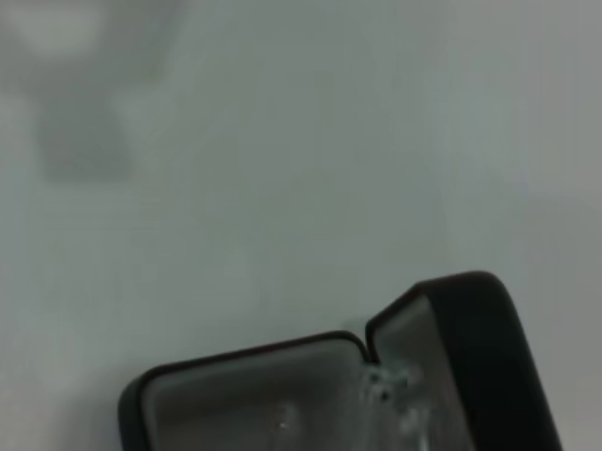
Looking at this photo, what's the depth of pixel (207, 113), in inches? The camera is 10 in from pixel (207, 113).
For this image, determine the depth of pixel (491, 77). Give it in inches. It's roughly 12 in from the lens.
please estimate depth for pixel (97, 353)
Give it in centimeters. I'd estimate 21 cm.
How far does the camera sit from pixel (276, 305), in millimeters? I'd estimate 240 mm.
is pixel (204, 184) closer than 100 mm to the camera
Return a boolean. False
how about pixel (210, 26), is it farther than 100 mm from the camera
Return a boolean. True
